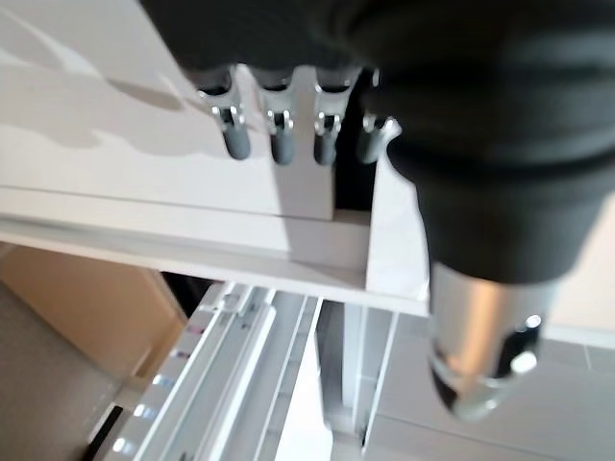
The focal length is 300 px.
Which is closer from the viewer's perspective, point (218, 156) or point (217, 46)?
point (217, 46)

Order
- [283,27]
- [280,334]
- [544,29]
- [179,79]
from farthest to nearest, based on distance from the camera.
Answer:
1. [280,334]
2. [179,79]
3. [283,27]
4. [544,29]

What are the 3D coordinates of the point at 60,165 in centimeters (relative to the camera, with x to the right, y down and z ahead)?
(-21.9, -7.0, 26.1)

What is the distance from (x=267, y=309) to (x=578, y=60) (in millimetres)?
328

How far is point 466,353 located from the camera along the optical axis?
8.0 cm

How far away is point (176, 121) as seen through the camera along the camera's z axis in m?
0.203

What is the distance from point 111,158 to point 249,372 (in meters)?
0.221

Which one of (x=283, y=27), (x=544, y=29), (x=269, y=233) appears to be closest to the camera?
(x=544, y=29)

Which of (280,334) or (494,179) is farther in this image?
(280,334)

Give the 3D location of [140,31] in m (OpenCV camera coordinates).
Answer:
(-0.099, -0.123, 0.172)

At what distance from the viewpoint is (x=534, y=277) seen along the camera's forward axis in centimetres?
6.2

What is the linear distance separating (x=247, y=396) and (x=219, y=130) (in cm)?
23.2

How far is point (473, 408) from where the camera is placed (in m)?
0.092

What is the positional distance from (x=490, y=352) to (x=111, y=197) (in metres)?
0.305

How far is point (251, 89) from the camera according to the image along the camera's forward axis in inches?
6.97

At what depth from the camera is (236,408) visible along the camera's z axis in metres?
0.268

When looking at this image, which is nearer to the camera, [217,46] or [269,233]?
[217,46]

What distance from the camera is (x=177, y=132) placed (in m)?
0.208

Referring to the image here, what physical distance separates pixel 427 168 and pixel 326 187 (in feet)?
0.483

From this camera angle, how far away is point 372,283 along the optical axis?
22.3 cm

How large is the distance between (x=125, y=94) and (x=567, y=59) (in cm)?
23.7

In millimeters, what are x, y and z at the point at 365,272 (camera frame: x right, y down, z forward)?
(41, 20, 241)

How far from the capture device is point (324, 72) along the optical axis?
0.102 m
